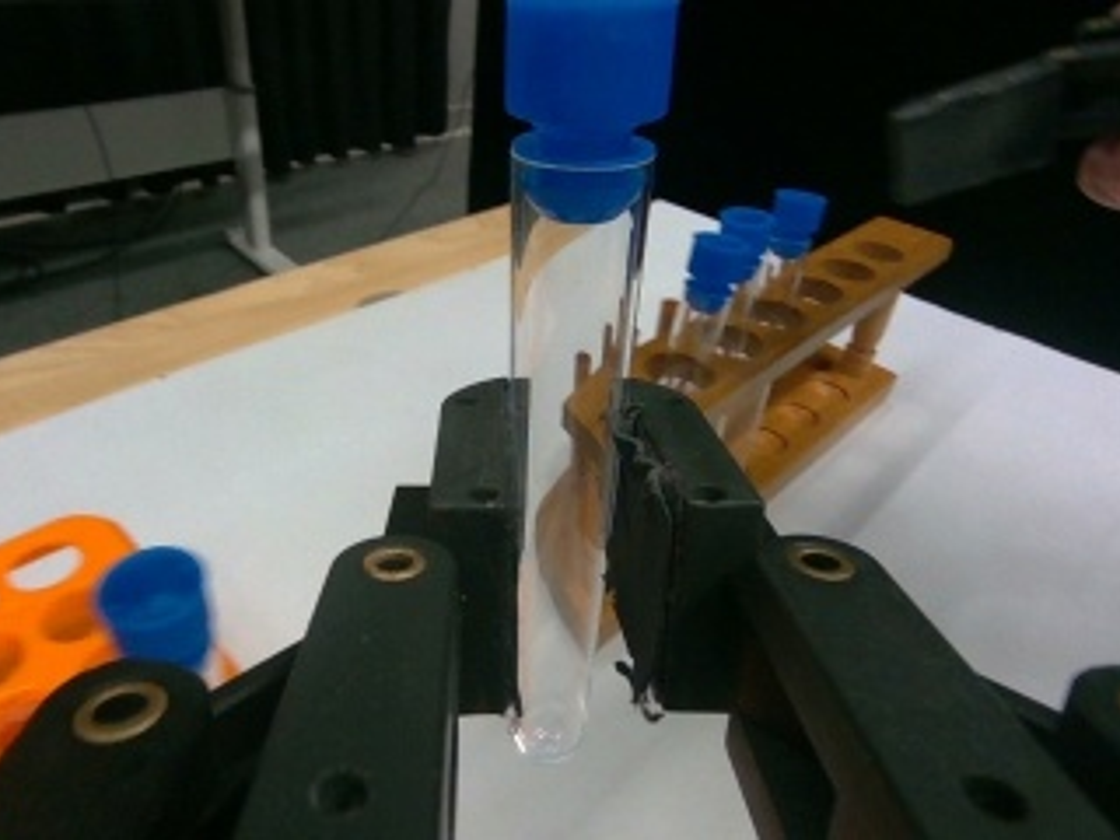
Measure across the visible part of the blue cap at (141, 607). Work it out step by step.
Real size ≈ 1.5 cm
Opposite edges: (99, 607), (204, 607)
Size in the image = 204 - 99 = 105 px
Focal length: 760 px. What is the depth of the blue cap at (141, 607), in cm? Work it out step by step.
Distance = focal length × real size / size in the image = 760 × 1.5 / 105 = 10.9 cm
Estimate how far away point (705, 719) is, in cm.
23.3
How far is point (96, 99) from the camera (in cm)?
178.9
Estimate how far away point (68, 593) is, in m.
0.197
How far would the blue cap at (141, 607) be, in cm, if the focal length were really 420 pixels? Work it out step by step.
Distance = focal length × real size / size in the image = 420 × 1.5 / 105 = 6.0 cm
